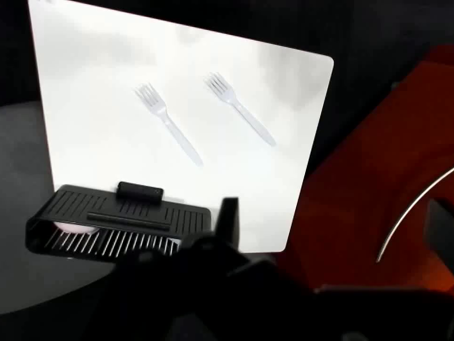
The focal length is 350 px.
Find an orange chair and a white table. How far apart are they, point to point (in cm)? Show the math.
Orange chair: pixel (434, 118), depth ≈ 91.6 cm
White table: pixel (102, 94), depth ≈ 54.2 cm
Offset across the image ≈ 69.9 cm
Depth offset = 91.6 - 54.2 = 37.4 cm
Distance = √(offset across the image² + depth offset²) = √(69.9² + 37.4²) = 79.3 cm
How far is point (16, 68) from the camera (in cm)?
111.7
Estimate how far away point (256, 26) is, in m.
1.223
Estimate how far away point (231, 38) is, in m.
0.542
